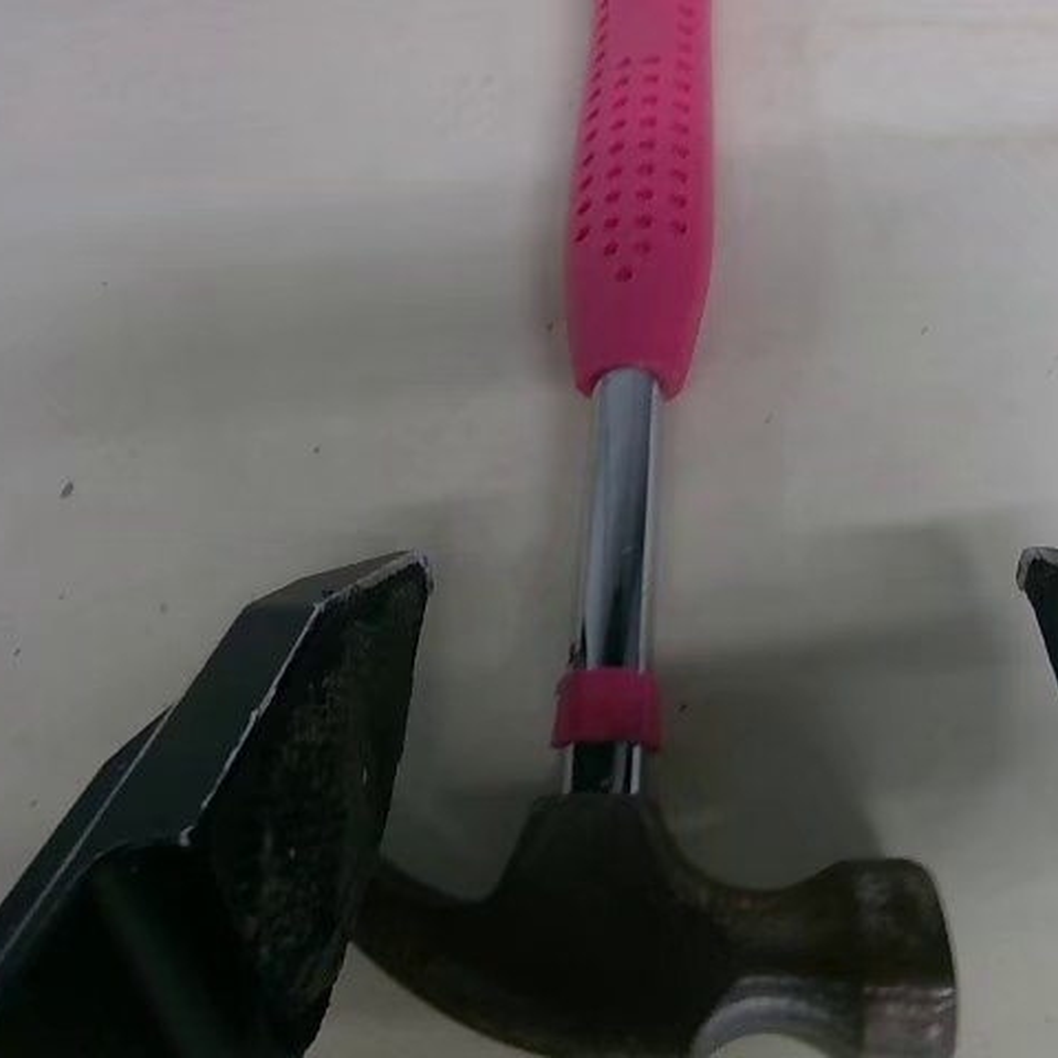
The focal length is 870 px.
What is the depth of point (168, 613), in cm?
11.1
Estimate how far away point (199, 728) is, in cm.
6.0
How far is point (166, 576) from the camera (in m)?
0.113
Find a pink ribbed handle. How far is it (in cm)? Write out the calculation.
Position in the image: (642, 186)
Edge pixels: (571, 198), (710, 198)
Apparent size = 710 − 571 = 139 px
Real size ≈ 2.0 cm
Distance = focal length × real size ÷ apparent size = 870 × 2.0 ÷ 139 = 12.5 cm
